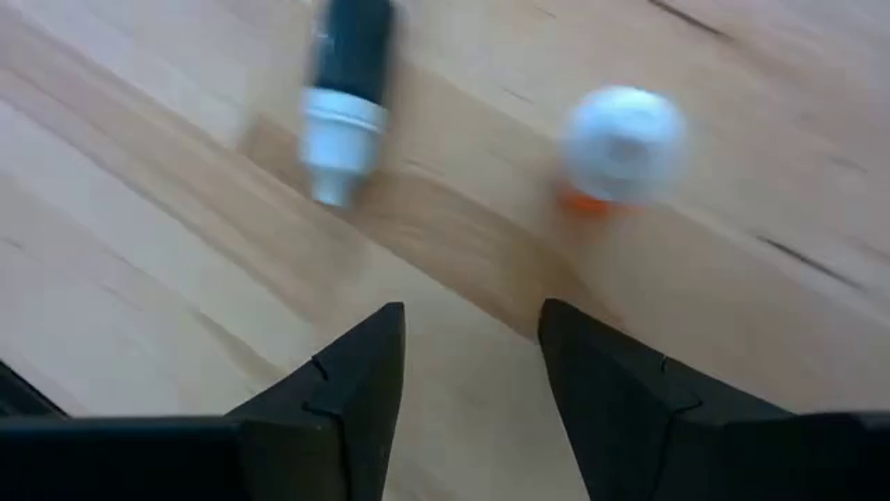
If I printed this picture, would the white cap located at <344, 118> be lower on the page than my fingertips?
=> No
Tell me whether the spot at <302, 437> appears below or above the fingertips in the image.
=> Below
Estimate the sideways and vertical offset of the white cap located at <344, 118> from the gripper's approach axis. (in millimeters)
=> Left 32 mm; up 48 mm
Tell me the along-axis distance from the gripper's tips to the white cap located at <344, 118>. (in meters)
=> About 0.007 m
